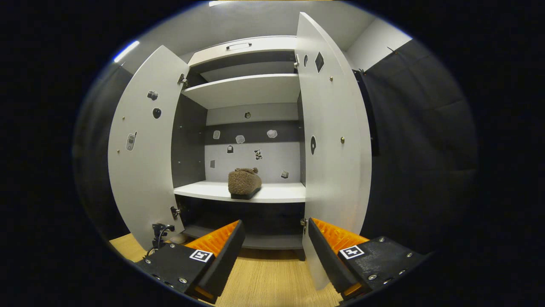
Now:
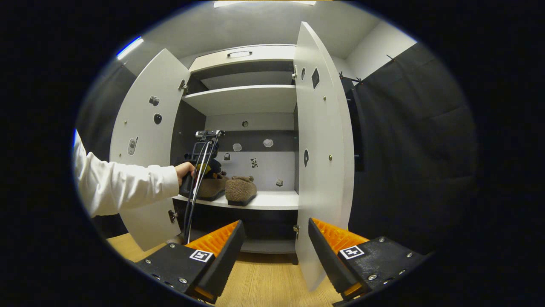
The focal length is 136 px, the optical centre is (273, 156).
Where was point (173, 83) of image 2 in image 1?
[172, 78]
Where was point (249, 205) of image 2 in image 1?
[254, 198]
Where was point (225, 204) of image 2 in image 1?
[229, 197]
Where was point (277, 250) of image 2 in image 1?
[284, 245]
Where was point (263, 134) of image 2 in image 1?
[267, 124]
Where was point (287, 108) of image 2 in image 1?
[290, 98]
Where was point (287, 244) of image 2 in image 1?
[294, 239]
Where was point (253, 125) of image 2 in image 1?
[256, 116]
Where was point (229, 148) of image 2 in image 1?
[232, 140]
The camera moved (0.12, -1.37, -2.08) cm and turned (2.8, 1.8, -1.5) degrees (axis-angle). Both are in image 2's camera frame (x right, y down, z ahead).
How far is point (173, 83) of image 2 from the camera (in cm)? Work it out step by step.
In image 1: (172, 78)
Lens distortion: too large to triangulate
Depth ≈ 35.1 cm
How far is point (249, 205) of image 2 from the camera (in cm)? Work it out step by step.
In image 1: (254, 198)
Lens distortion: too large to triangulate
Depth ≈ 37.9 cm
